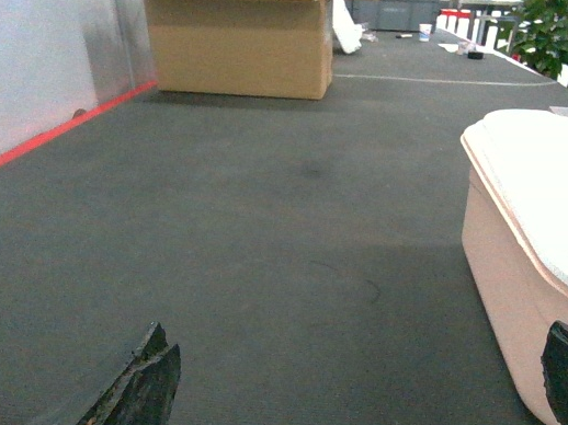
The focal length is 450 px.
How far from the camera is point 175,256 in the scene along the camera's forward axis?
1.739 feet

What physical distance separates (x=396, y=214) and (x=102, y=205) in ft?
1.379

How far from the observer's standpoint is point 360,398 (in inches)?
13.39

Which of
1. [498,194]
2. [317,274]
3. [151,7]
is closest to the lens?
[498,194]

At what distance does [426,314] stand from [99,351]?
30.6 cm

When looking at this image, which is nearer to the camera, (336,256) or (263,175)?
(336,256)

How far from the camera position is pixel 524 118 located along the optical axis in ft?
1.427

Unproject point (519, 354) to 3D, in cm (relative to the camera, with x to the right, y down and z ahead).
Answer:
(17.8, 10.8, 31.4)

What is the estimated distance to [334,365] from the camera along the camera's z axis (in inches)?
14.60

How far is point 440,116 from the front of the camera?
107.8cm

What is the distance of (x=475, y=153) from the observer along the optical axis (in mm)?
403

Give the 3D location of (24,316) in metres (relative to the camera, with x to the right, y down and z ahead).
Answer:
(-0.252, 0.102, 0.443)

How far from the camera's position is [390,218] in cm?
60.6

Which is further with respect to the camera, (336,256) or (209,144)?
(209,144)

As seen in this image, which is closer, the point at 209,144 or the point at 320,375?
the point at 320,375

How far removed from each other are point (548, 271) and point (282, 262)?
0.314 meters

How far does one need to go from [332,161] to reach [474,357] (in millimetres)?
491

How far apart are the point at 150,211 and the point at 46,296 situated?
197 millimetres

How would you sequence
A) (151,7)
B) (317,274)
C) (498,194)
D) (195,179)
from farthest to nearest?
(151,7) → (195,179) → (317,274) → (498,194)

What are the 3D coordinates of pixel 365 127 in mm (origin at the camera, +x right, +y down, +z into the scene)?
(182, -189, 990)

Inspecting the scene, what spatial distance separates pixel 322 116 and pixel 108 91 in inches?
22.80

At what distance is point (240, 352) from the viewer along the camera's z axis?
1.276ft

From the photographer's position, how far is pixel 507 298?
0.340m
